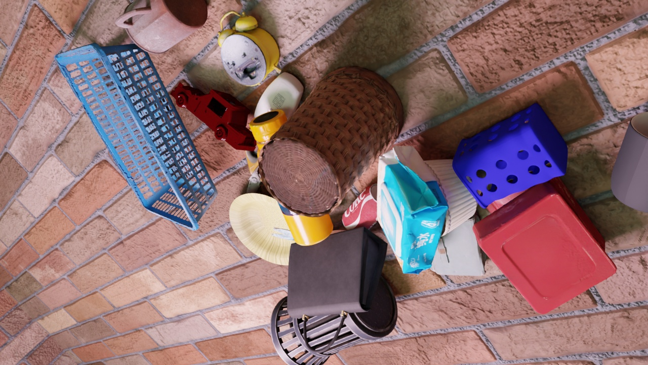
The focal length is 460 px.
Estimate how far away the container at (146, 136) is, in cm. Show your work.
Endpoints: (87, 44), (196, 229)
Actual span ≈ 41.2 cm
Span in pixels = √((196 − 87)² + (229 − 44)²) = 215 px
Distance = focal length × actual span ÷ span in pixels = 460 × 41.2 ÷ 215 = 88.1 cm
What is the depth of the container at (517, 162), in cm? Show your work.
Endpoints: (462, 182), (560, 134)
Actual span ≈ 14.5 cm
Span in pixels = √((560 − 462)² + (182 − 134)²) = 109 px
Distance = focal length × actual span ÷ span in pixels = 460 × 14.5 ÷ 109 = 61.2 cm
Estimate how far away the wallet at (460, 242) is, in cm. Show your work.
Endpoints: (474, 215), (474, 276)
Actual span ≈ 10.0 cm
Span in pixels = 276 − 215 = 61 px
Distance = focal length × actual span ÷ span in pixels = 460 × 10.0 ÷ 61 = 75.4 cm
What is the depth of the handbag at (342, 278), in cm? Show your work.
Endpoints: (288, 271), (382, 271)
Actual span ≈ 16.2 cm
Span in pixels = 382 − 288 = 94 px
Distance = focal length × actual span ÷ span in pixels = 460 × 16.2 ÷ 94 = 79.3 cm
